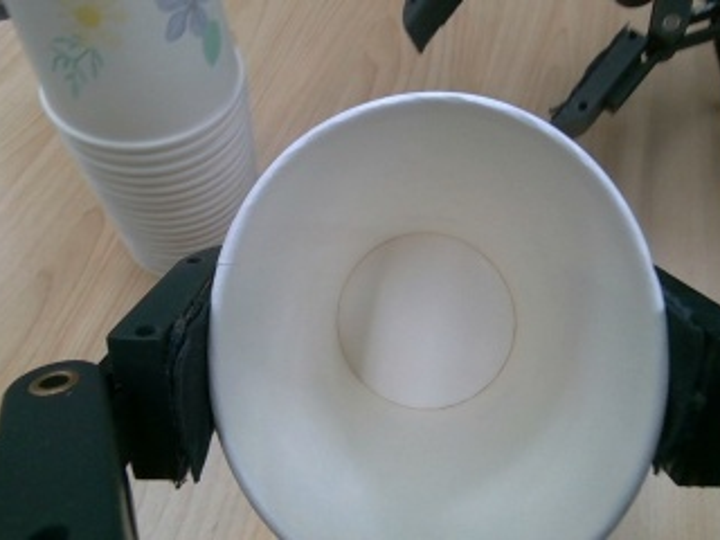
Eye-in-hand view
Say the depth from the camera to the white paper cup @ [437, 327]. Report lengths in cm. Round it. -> ~11 cm
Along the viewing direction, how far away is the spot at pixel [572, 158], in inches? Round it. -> ~3 in
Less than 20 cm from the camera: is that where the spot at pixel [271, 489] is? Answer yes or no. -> yes
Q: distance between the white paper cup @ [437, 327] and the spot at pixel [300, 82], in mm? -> ~263 mm
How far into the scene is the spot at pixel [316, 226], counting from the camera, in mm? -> ~93 mm
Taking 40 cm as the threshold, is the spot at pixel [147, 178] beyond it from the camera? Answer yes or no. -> no
